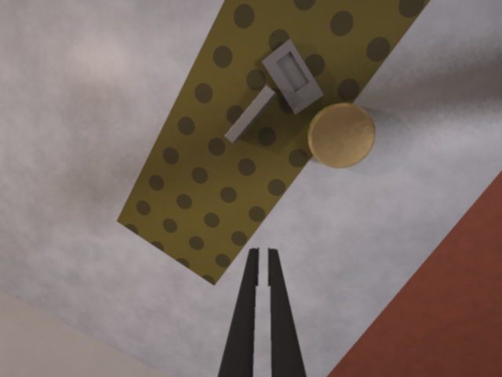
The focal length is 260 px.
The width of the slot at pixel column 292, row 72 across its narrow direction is 2.2cm.
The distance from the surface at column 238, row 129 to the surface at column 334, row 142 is 12.9cm.
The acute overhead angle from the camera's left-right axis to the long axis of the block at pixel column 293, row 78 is 55 degrees.
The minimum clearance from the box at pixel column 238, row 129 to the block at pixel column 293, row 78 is 0.6cm.
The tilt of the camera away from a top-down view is 20 degrees.
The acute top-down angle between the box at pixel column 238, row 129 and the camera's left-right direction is 49 degrees.
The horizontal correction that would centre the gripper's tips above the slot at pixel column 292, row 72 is 11.9cm.
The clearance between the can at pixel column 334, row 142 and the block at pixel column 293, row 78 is 1.5cm.
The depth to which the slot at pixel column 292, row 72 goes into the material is 0.7cm.
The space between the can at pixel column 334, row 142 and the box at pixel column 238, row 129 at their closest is 6.0cm.
